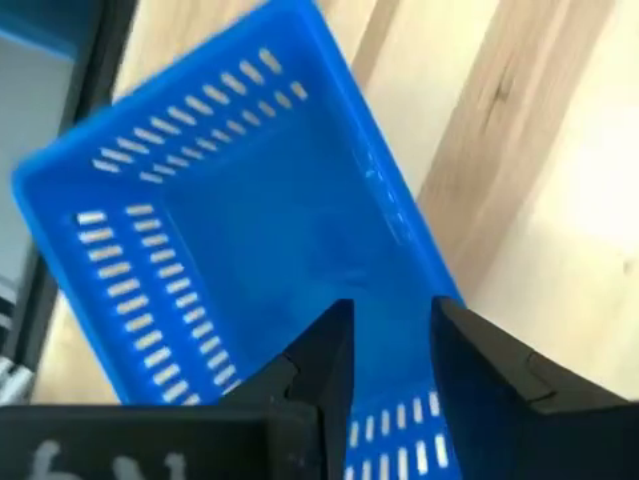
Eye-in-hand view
Q1. Compared with the spot at pixel (453, 218), is the spot at pixel (64, 307) closer to the camera? (Y/N)
A1. N

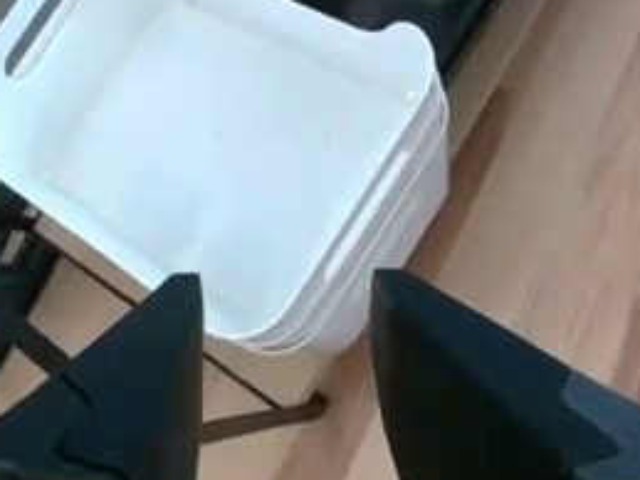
Q2. Compared with the spot at pixel (386, 82), is the spot at pixel (317, 436) closer to the camera? (Y/N)
A2. N

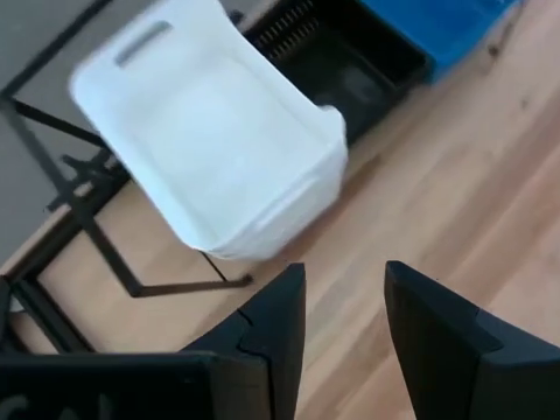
Q3. Compared with the spot at pixel (180, 308), is the spot at pixel (120, 91) closer to the camera? (Y/N)
A3. Y

